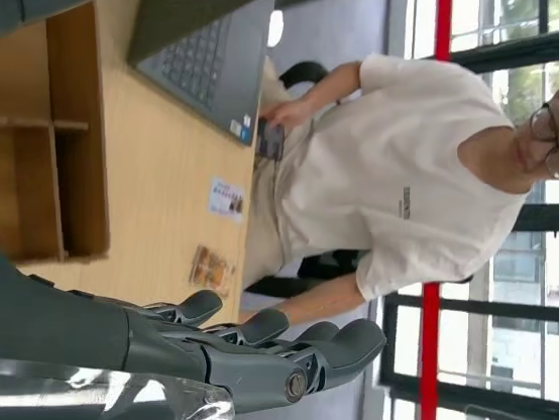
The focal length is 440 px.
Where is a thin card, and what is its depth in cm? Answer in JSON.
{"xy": [226, 193], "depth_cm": 65.4}
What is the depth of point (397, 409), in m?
3.454
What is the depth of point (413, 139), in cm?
90.0
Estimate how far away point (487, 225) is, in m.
0.879
